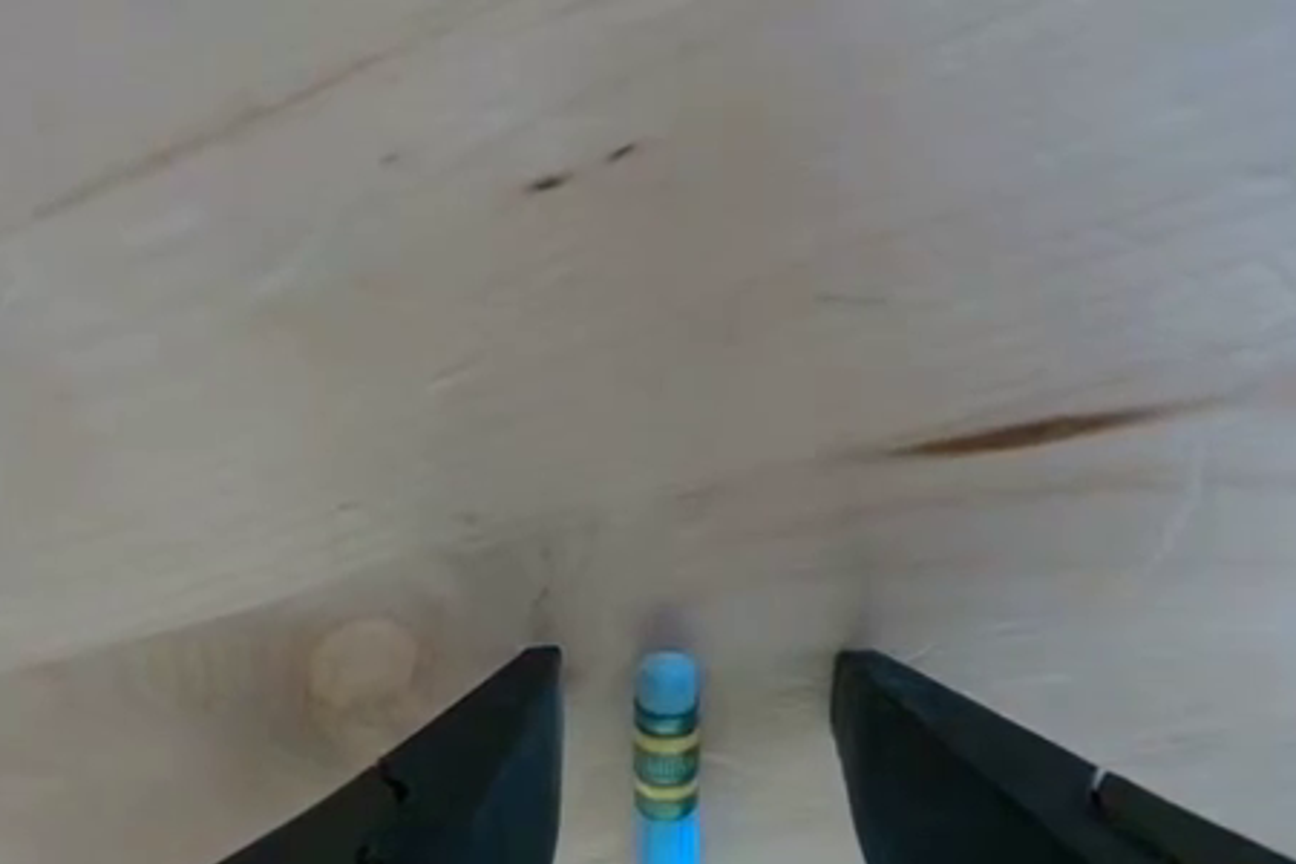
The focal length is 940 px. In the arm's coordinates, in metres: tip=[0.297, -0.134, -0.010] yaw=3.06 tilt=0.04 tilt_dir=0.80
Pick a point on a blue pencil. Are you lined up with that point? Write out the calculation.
Blue pencil: at (666, 804)
Spot straight below the gripper: (679, 687)
Error right in the picture: about -0.002 m
Error up in the picture: about -0.014 m
Picture right, in the arm's axes = (cos(yaw), sin(yaw)) = (cos(3.06), sin(3.06)) = (-0.997, 0.082)
Picture up, in the arm's axes = (-sin(yaw), cos(yaw)) = (-0.082, -0.997)
Move = error right * picture right + error up * picture up = -0.002 * (-0.997, 0.082) + (-0.014) * (-0.082, -0.997) = (0.003, 0.014) m
Goal = tip + move = (0.297, -0.134) + (0.003, 0.014) = (0.300, -0.120) m
Length of the move = sqrt(0.003^2 + 0.014^2) = 0.014 m
Lined up (within 0.02 m)? 0.014 < 0.02, so yes
